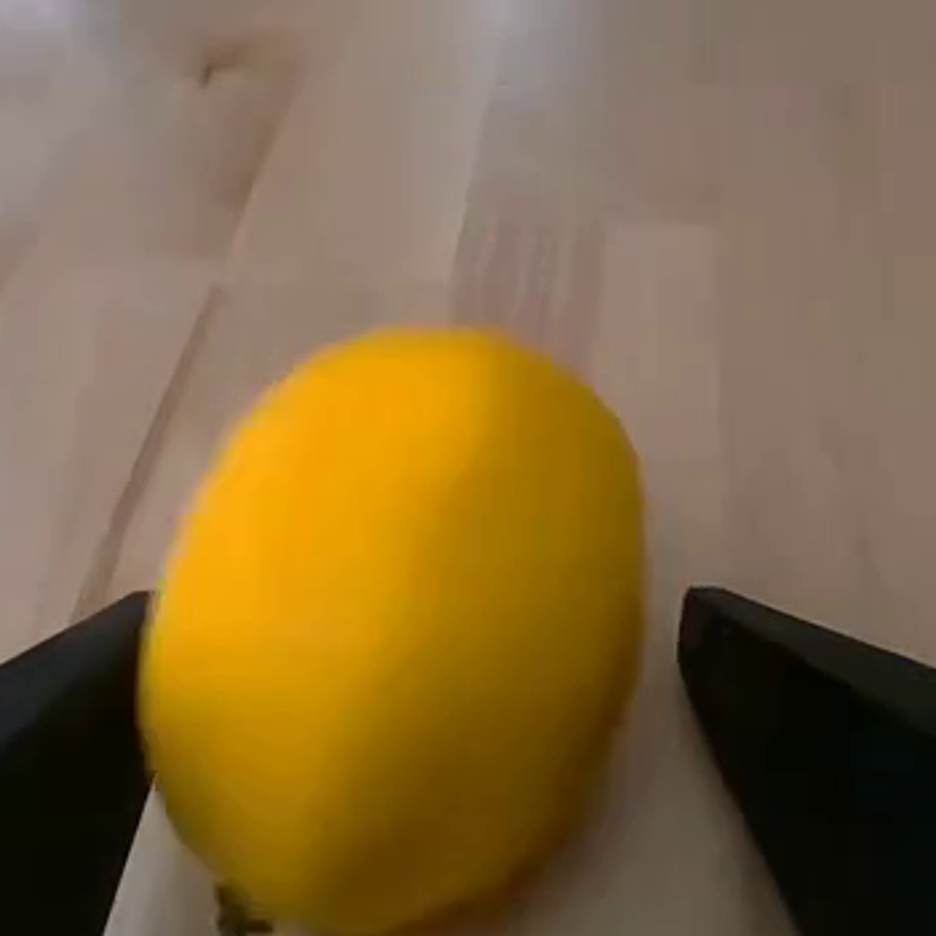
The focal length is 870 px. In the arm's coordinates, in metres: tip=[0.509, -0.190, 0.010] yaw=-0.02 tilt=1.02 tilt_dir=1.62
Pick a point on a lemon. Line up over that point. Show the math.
Lemon: at (391, 629)
Where the gripper would land: (424, 641)
Gap right in the picture ≈ -0.003 m
Gap up in the picture ≈ -0.015 m
Picture right, in the arm's axes = (cos(yaw), sin(yaw)) = (cos(-0.02), sin(-0.02)) = (1.000, -0.020)
Picture up, in the arm's axes = (-sin(yaw), cos(yaw)) = (0.020, 1.000)
Move = gap right * picture right + gap up * picture up = -0.003 * (1.000, -0.020) + (-0.015) * (0.020, 1.000) = (-0.003, -0.015) m
New position = tip + move = (0.509, -0.190) + (-0.003, -0.015) = (0.506, -0.205) m
Length of the move = sqrt((-0.003)^2 + (-0.015)^2) = 0.015 m
Lined up to begin with (within 0.02 m)? 0.015 < 0.02, so yes
